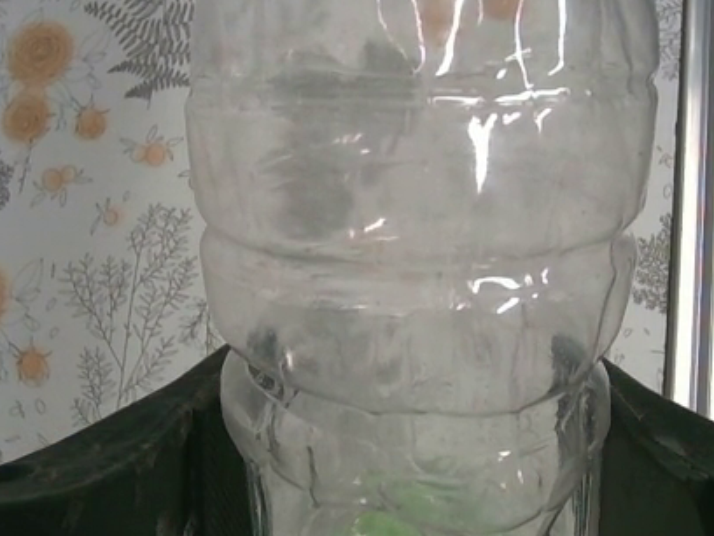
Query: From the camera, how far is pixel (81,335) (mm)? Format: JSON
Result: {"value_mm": 384}
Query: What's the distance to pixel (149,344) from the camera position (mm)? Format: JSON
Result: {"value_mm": 379}
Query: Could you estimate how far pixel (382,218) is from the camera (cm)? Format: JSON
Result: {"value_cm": 7.6}
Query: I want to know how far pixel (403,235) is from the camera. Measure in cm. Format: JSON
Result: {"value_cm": 7.6}
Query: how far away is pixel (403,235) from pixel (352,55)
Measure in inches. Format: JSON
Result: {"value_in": 0.8}
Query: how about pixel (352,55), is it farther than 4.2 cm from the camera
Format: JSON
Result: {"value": true}
